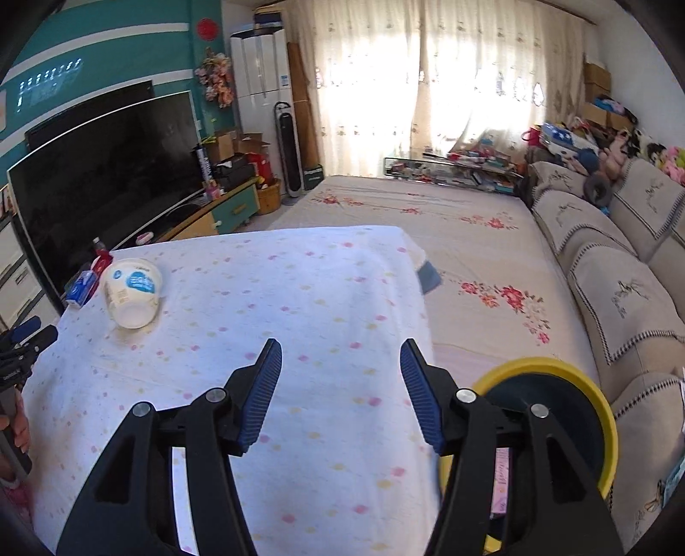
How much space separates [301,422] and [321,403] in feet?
0.078

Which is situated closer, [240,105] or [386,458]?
[386,458]

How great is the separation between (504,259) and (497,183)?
1118 mm

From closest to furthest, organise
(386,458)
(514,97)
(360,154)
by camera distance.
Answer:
(386,458), (514,97), (360,154)

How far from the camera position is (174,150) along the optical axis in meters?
1.470

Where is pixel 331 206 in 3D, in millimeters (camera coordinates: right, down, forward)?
(-64, -519, 1817)

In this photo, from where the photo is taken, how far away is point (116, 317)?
0.224 metres

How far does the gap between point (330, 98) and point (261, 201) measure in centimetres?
131.6

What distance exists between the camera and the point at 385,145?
2404 millimetres

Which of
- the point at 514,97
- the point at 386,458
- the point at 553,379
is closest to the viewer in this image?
the point at 386,458

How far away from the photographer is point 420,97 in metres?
2.007

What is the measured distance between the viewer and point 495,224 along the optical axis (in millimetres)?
1466

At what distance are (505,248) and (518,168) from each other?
1268mm

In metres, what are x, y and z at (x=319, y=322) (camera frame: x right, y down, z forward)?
(-0.021, 0.043, 0.262)

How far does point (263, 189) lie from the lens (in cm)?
215.5

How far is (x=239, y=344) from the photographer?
0.246m

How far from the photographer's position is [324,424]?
180 mm

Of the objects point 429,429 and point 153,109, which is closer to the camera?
point 429,429

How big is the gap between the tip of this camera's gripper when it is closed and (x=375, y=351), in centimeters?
10.7

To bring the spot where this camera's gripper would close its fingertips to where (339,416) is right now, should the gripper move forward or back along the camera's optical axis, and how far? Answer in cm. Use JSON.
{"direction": "forward", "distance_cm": 5.5}

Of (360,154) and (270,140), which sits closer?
(270,140)

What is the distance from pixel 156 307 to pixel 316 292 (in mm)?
205

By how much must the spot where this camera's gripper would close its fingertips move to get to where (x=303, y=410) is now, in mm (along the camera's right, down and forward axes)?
(-31, 68, 61)

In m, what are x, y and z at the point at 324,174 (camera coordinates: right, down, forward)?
(-0.167, -1.141, 2.689)

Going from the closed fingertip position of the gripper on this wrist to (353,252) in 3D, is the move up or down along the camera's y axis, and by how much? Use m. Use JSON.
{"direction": "up", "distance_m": 0.071}

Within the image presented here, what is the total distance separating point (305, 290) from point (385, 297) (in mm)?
89

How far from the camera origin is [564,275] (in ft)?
3.303
